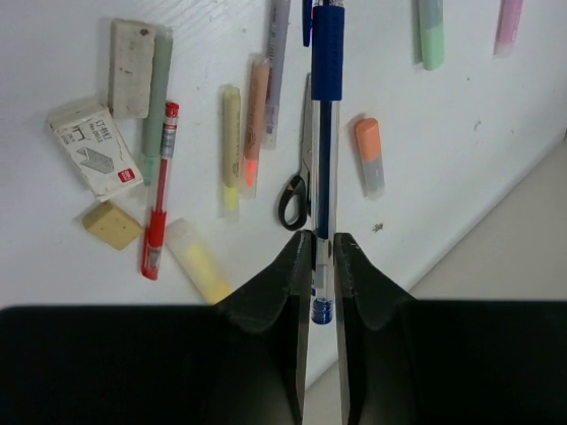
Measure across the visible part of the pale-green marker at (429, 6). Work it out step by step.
Physical size ≈ 2.2 cm
Edge pixels: (417, 6), (442, 6)
Size in pixels = 442 - 417 = 25 px
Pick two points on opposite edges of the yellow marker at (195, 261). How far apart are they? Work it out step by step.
Physical size ≈ 2.6 cm
Edge pixels: (182, 270), (209, 252)
Size in pixels = √((209 - 182)² + (270 - 252)²) = 32 px
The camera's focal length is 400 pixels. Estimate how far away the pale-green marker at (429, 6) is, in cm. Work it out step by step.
Depth = focal length · physical size / size in pixels = 400 · 2.2 / 25 = 35.2 cm
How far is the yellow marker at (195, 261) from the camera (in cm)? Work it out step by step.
Depth = focal length · physical size / size in pixels = 400 · 2.6 / 32 = 32.5 cm
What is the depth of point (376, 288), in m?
0.090
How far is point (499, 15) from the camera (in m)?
0.440
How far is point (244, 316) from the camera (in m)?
0.073
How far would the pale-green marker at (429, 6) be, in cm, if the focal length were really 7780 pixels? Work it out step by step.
Depth = focal length · physical size / size in pixels = 7780 · 2.2 / 25 = 684.6 cm
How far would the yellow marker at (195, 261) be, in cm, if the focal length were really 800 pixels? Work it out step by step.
Depth = focal length · physical size / size in pixels = 800 · 2.6 / 32 = 65.0 cm
